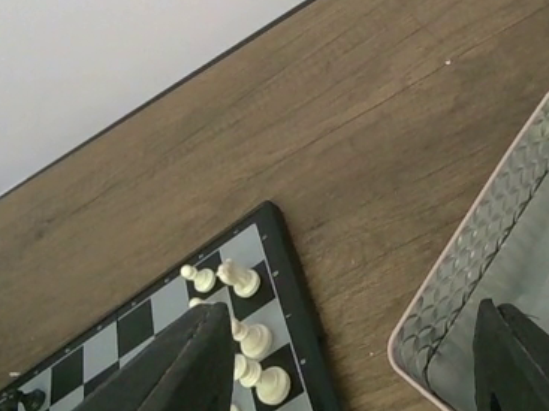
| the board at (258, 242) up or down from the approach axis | down |
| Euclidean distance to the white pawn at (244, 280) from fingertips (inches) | 11.3 |
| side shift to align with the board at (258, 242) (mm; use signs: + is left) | 62 |
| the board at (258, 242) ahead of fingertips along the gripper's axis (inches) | 10.0 |
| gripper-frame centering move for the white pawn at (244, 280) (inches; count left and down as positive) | [2.6, 6.7] |
